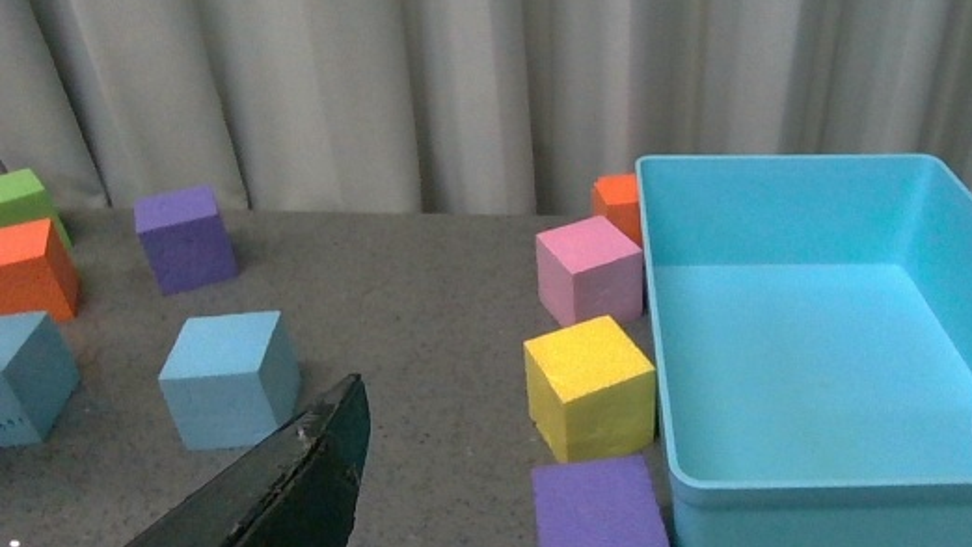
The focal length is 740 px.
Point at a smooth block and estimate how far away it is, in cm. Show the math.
Pixel: (228, 378)
Endpoints: (161, 388), (298, 374)
Size in pixels = √((298 − 161)² + (388 − 374)²) = 138 px
Physical size ≈ 8.4 cm
Depth = focal length × physical size / size in pixels = 740 × 8.4 / 138 = 45.0 cm
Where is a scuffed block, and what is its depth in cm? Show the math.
Pixel: (28, 373)
Endpoints: (39, 313), (39, 443)
Size in pixels = 443 − 313 = 130 px
Physical size ≈ 8.3 cm
Depth = focal length × physical size / size in pixels = 740 × 8.3 / 130 = 47.2 cm
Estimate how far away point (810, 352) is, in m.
0.54
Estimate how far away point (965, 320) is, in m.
0.53
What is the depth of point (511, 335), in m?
0.56
